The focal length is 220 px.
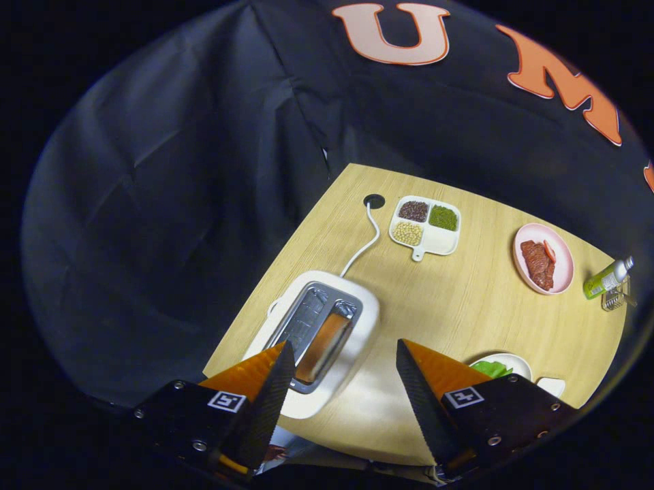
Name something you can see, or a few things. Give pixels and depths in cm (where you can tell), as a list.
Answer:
- leafy greens (492,369): 25.6 cm
- white toaster (317,333): 24.8 cm
- pink plate (543,258)
- white divided dish (426,228): 46.2 cm
- wooden table (447,313): 36.3 cm
- small metal rack (614,298)

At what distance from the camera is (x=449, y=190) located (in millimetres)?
539

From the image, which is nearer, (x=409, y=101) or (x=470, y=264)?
(x=470, y=264)

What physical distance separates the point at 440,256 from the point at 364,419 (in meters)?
0.414

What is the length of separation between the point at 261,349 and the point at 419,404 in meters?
0.228

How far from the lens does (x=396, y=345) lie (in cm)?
35.4

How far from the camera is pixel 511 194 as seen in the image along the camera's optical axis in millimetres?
478

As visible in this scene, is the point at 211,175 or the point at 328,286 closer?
the point at 328,286

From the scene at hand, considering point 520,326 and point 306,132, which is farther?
point 306,132

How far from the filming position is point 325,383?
8.14 inches

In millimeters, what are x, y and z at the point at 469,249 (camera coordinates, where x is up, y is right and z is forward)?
(-8, 317, 427)

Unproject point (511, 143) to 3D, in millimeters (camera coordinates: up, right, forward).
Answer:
(308, 456, 357)

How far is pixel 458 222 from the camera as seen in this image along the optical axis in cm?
45.1

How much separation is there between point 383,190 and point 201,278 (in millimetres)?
666

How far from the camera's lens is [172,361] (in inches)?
23.74

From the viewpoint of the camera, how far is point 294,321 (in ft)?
0.876

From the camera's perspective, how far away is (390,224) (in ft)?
1.672

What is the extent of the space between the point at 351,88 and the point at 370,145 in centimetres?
27.9
